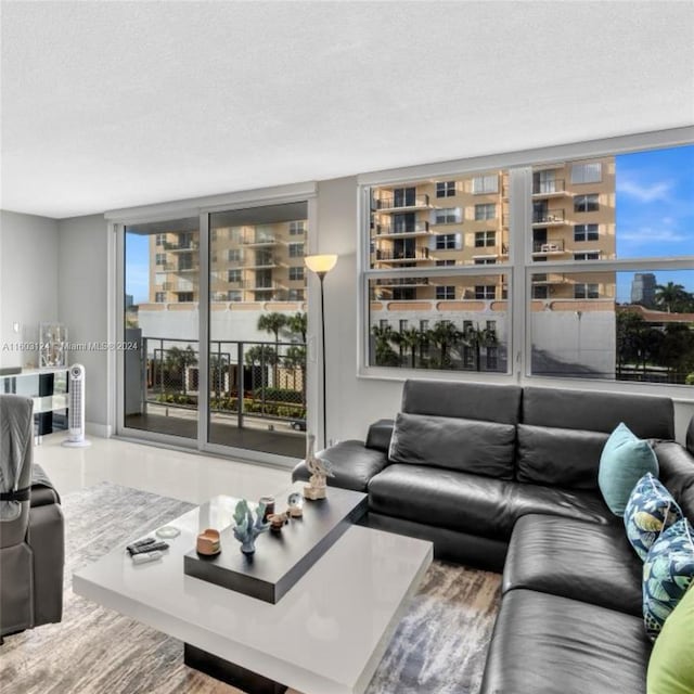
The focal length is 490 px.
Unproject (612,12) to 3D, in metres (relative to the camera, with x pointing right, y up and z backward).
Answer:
(1.01, 1.27, -1.86)

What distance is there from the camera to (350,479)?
2820mm

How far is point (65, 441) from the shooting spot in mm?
5234

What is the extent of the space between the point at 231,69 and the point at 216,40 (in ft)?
0.76

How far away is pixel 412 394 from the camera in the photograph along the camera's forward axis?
133 inches

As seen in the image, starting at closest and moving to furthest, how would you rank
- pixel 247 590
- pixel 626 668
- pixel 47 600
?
1. pixel 626 668
2. pixel 247 590
3. pixel 47 600

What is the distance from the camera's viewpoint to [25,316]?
5.46 meters

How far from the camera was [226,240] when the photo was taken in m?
4.80

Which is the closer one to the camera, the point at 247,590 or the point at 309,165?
the point at 247,590

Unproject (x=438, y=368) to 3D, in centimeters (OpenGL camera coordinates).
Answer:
(72, -17, -383)

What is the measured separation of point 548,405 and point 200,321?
3.39 meters

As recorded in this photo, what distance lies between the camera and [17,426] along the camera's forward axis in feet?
6.13

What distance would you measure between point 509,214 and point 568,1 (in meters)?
1.84

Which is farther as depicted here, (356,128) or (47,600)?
(356,128)

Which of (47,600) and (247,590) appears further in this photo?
(47,600)

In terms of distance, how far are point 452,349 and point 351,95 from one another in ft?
6.52

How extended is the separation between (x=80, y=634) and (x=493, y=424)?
2354 millimetres

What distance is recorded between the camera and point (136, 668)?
182 centimetres

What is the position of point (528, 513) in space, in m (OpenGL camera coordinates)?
(0.89, -0.81, -2.38)

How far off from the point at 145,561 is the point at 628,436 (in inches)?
89.4

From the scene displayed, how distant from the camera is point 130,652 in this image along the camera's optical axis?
1910 mm

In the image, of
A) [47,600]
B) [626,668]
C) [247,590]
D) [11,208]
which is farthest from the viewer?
[11,208]

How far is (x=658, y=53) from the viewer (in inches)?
84.4
